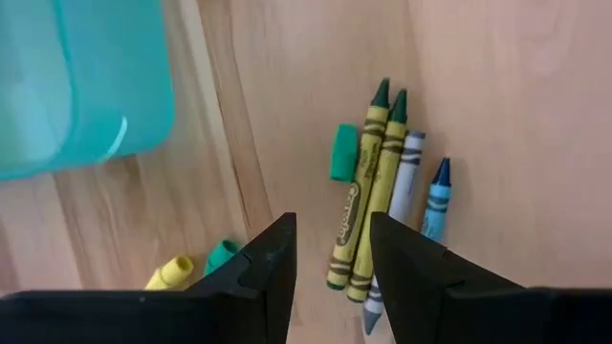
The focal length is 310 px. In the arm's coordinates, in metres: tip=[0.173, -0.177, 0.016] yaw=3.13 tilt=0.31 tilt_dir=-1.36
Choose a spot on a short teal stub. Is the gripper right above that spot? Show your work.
Short teal stub: pixel (343, 152)
Going straight down, the gripper lands at: (335, 214)
Offset right in the picture ≈ 0.004 m
Offset up in the picture ≈ 0.027 m
Picture right, in the arm's axes = (cos(yaw), sin(yaw)) = (cos(3.13), sin(3.13)) = (-1.000, 0.012)
Picture up, in the arm's axes = (-sin(yaw), cos(yaw)) = (-0.012, -1.000)
Move = offset right · picture right + offset up · picture up = 0.004 · (-1.000, 0.012) + 0.027 · (-0.012, -1.000) = (-0.004, -0.027) m
Goal = tip + move = (0.173, -0.177) + (-0.004, -0.027) = (0.169, -0.204) m
Length of the move = √((-0.004)² + (-0.027)²) = 0.027 m
Lined up (within 0.02 m)? 0.027 ≥ 0.02, so no
